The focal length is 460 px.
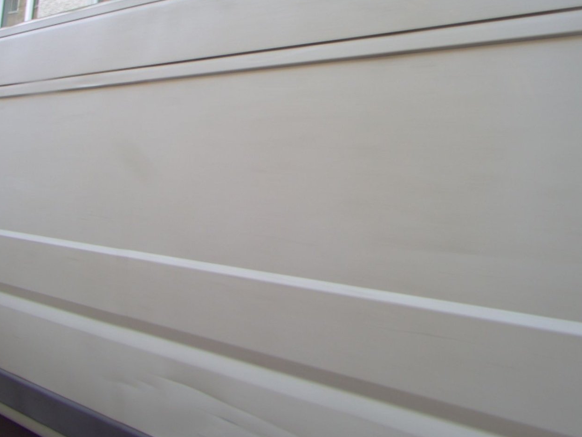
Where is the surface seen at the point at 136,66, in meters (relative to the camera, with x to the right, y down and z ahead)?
(-0.65, -0.62, 1.87)

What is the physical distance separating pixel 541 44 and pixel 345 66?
495 millimetres

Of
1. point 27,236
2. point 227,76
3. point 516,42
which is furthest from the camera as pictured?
point 27,236

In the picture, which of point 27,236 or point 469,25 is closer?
point 469,25

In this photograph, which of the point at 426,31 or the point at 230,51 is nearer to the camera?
the point at 426,31

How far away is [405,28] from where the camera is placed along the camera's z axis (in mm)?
1145

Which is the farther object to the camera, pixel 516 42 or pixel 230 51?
pixel 230 51

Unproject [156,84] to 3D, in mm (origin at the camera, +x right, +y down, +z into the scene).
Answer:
(-535, -513, 1772)

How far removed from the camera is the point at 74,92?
204 centimetres

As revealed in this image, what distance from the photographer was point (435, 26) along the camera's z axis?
113 cm

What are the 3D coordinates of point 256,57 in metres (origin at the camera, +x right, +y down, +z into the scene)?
(-0.13, -0.56, 1.64)

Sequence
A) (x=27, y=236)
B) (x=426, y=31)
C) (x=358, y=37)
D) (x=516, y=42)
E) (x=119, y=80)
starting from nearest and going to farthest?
1. (x=516, y=42)
2. (x=426, y=31)
3. (x=358, y=37)
4. (x=119, y=80)
5. (x=27, y=236)

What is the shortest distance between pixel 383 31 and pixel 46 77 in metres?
1.70

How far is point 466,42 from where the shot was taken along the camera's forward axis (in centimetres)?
133

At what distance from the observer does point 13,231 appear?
2148mm

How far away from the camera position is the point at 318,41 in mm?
1258

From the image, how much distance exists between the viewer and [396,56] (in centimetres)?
117

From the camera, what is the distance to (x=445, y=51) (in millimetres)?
1364

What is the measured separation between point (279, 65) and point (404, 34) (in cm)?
36

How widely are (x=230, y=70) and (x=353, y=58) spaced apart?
481 millimetres

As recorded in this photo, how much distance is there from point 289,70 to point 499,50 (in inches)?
20.5

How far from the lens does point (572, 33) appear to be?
123 cm

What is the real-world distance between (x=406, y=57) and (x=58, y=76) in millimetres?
1678
